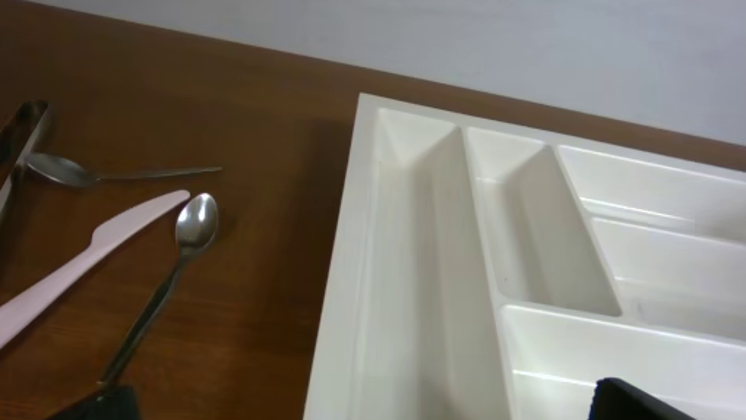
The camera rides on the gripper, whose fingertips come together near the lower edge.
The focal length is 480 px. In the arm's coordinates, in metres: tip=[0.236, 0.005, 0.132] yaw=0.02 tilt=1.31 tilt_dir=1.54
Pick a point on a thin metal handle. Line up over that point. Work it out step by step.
Thin metal handle: at (160, 296)
Spot straight below the gripper: below the image
Gap right in the image ≈ -0.097 m
Gap up in the image ≈ 0.136 m
Image right, in the arm's axes = (cos(yaw), sin(yaw)) = (cos(0.02), sin(0.02)) = (1.000, 0.020)
Image up, in the arm's axes = (-sin(yaw), cos(yaw)) = (-0.020, 1.000)
Move = gap right × image right + gap up × image up = -0.097 × (1.000, 0.020) + 0.136 × (-0.020, 1.000) = (-0.100, 0.134) m
Goal = tip + move = (0.236, 0.005) + (-0.100, 0.134) = (0.136, 0.139) m
Distance to move = √((-0.100)² + 0.134²) = 0.167 m
Lined up before moving (within 0.02 m)? 0.167 ≥ 0.02, so no
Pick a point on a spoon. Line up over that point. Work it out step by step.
Spoon: at (196, 224)
Spot straight below the gripper: below the image
Gap right in the image ≈ -0.089 m
Gap up in the image ≈ 0.186 m
Image right, in the arm's axes = (cos(yaw), sin(yaw)) = (cos(0.02), sin(0.02)) = (1.000, 0.020)
Image up, in the arm's axes = (-sin(yaw), cos(yaw)) = (-0.020, 1.000)
Move = gap right × image right + gap up × image up = -0.089 × (1.000, 0.020) + 0.186 × (-0.020, 1.000) = (-0.093, 0.184) m
Goal = tip + move = (0.236, 0.005) + (-0.093, 0.184) = (0.143, 0.189) m
Distance to move = √((-0.093)² + 0.184²) = 0.206 m
Lined up before moving (within 0.02 m)? 0.206 ≥ 0.02, so no
